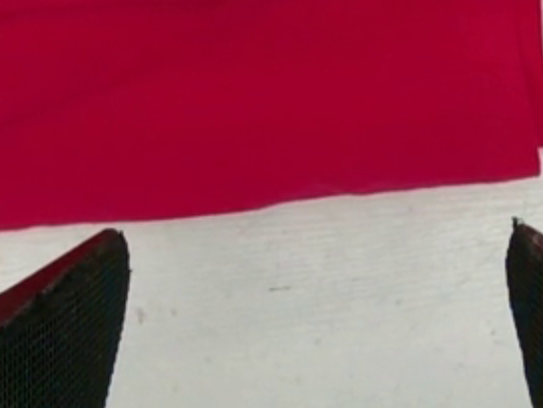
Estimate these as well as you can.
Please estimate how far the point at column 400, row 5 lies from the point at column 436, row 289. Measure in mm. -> 125 millimeters
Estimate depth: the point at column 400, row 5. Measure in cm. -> 29.9 centimeters
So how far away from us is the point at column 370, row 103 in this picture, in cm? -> 31.0 centimeters
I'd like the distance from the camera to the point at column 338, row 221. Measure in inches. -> 13.3 inches
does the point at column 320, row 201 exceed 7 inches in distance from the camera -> yes
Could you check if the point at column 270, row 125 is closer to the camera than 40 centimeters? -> yes
